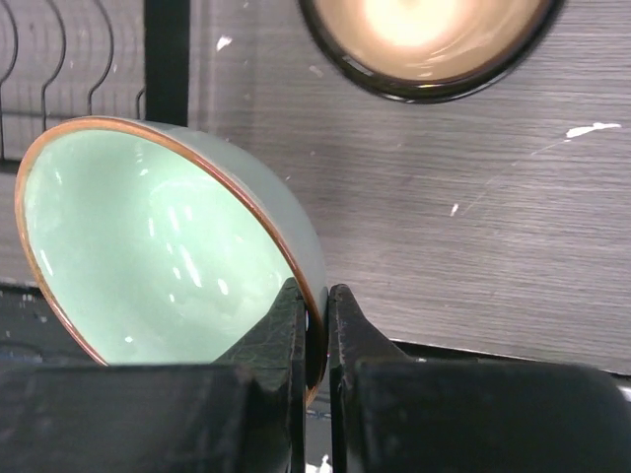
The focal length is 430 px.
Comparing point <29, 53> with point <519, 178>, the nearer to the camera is point <519, 178>.
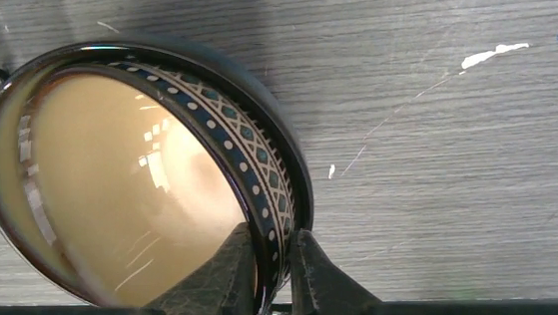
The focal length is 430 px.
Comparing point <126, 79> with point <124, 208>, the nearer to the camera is point <126, 79>.
